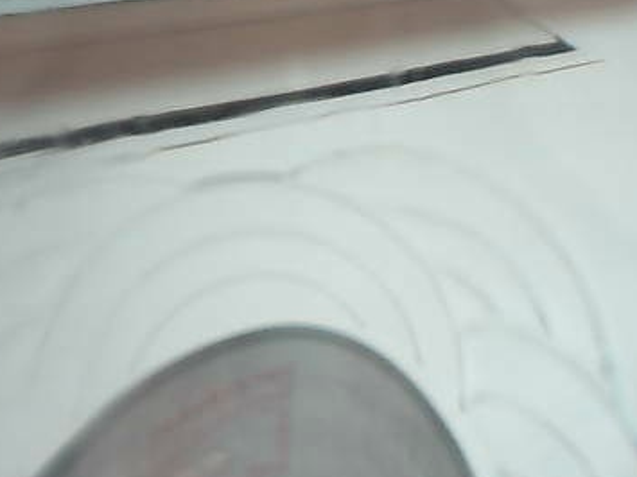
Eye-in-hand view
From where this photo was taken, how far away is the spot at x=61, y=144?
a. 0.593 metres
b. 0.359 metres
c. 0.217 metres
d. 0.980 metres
b. 0.359 metres
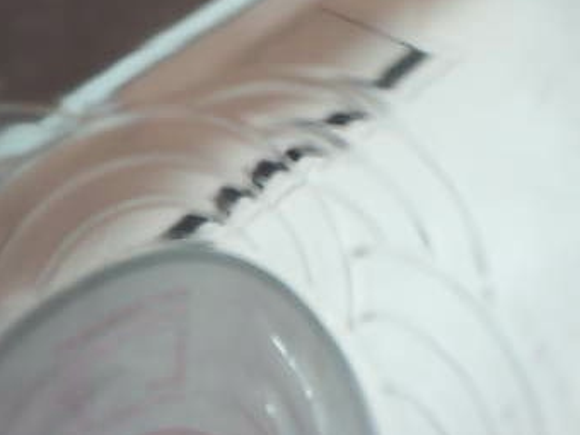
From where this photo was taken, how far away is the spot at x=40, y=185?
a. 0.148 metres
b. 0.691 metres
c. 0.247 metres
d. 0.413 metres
d. 0.413 metres
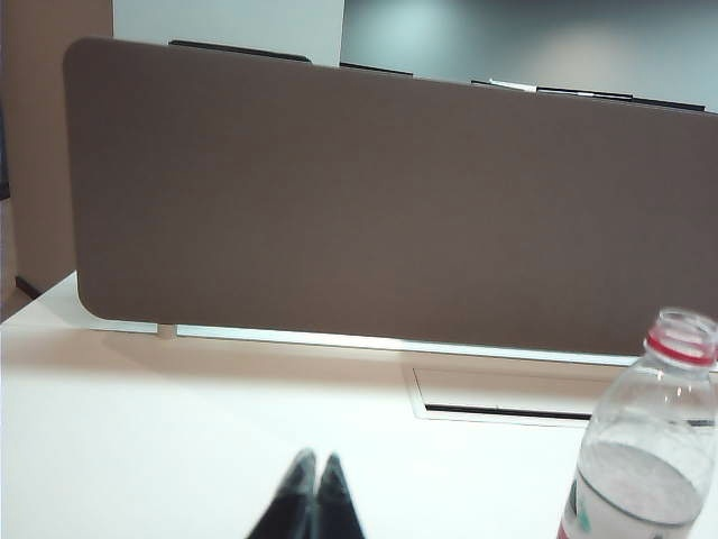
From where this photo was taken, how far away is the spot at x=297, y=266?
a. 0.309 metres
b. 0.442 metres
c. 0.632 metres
c. 0.632 metres
